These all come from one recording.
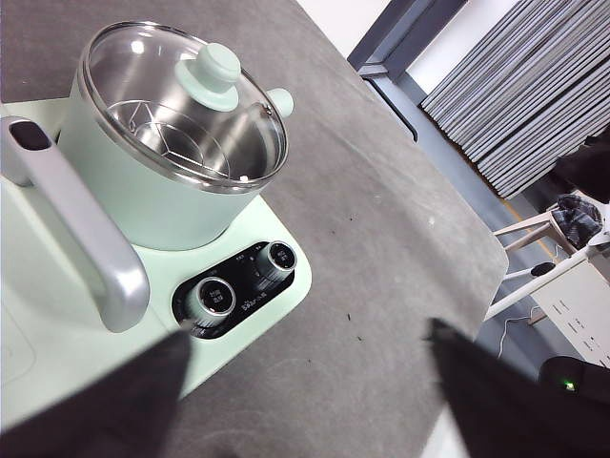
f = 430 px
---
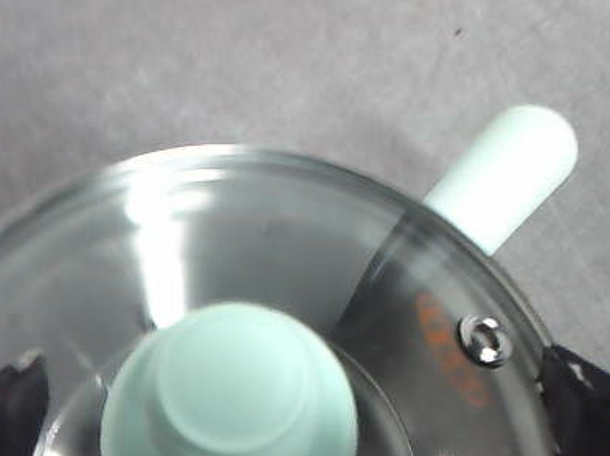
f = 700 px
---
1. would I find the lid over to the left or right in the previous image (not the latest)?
Left.
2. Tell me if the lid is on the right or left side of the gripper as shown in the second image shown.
Right.
